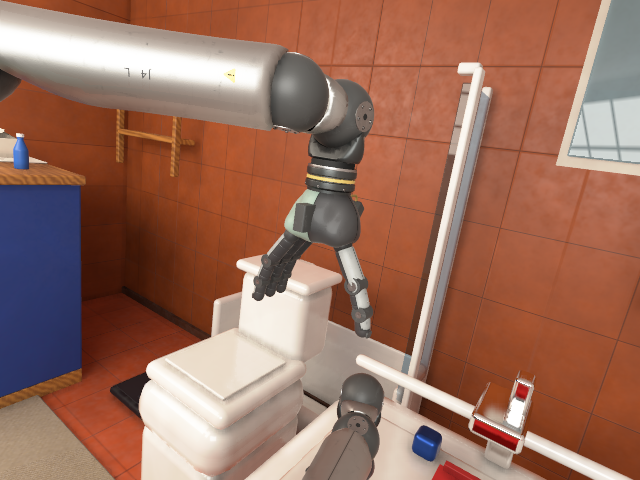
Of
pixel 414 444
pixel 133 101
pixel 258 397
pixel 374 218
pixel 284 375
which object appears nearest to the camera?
pixel 133 101

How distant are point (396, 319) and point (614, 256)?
3.291 ft

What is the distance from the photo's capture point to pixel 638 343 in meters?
1.488

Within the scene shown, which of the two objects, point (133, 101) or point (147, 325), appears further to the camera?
point (147, 325)

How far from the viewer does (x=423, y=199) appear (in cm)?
190.7

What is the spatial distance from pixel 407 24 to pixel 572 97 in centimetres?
82.2

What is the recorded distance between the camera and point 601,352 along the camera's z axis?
156.0cm

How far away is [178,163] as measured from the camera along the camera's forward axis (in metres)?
2.708

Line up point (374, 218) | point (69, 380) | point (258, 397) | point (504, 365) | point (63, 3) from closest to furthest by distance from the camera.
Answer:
point (258, 397)
point (504, 365)
point (374, 218)
point (69, 380)
point (63, 3)

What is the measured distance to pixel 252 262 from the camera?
70.94 inches

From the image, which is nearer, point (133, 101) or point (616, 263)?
point (133, 101)

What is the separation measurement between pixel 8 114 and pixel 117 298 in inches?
66.25

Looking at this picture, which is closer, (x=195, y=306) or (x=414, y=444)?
(x=414, y=444)

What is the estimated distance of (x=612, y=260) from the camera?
1.504 m

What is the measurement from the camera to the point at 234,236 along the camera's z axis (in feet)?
8.910

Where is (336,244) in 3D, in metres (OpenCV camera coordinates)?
(0.019, 0.005, 0.435)

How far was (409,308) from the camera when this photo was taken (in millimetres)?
2017

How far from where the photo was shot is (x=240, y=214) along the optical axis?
265.6 centimetres

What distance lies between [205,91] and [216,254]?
2617mm

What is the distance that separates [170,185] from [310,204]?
2.925 m

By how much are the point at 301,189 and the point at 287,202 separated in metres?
0.138

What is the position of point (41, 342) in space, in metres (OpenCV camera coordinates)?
(-1.541, 0.567, 2.115)

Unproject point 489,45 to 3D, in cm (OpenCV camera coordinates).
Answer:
(73.7, -84.6, 166.3)
